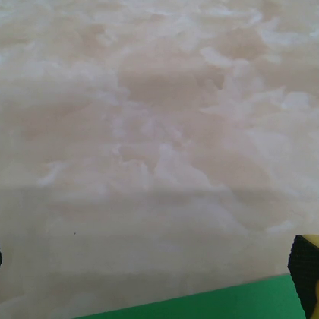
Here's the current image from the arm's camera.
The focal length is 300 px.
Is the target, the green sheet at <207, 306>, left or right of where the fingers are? right
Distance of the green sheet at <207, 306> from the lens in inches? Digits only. 4.9
